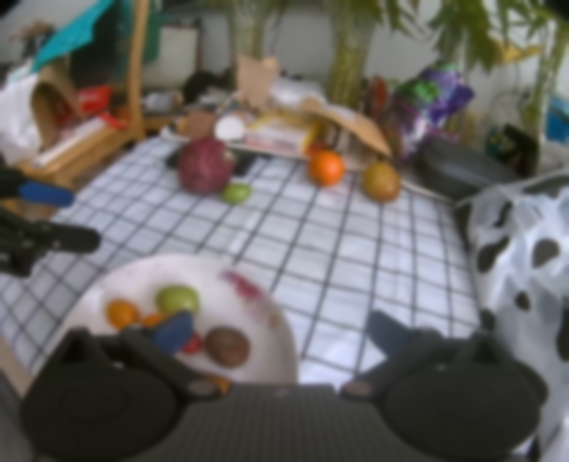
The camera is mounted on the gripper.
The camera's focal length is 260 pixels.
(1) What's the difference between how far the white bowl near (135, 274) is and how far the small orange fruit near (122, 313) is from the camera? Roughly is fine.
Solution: Approximately 3 cm.
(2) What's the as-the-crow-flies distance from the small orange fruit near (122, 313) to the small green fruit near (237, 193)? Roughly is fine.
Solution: Approximately 20 cm.
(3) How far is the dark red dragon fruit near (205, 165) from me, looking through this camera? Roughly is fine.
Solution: Approximately 31 cm.
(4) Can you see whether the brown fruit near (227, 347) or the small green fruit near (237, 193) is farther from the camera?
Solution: The small green fruit.
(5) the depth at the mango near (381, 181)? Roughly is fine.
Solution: Approximately 33 cm.
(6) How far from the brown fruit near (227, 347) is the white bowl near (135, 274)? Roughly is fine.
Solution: Approximately 11 cm.
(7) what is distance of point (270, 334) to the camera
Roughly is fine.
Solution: Approximately 20 cm.
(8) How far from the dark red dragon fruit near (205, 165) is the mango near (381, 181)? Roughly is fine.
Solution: Approximately 23 cm.
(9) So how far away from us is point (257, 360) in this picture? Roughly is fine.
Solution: Approximately 19 cm.
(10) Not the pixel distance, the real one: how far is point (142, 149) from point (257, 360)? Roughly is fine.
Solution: Approximately 46 cm.
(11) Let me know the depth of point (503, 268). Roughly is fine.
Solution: Approximately 23 cm.
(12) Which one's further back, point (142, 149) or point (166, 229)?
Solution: Point (142, 149).
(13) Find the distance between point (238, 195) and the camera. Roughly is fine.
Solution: Approximately 33 cm.
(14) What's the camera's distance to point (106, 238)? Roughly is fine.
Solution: Approximately 29 cm.
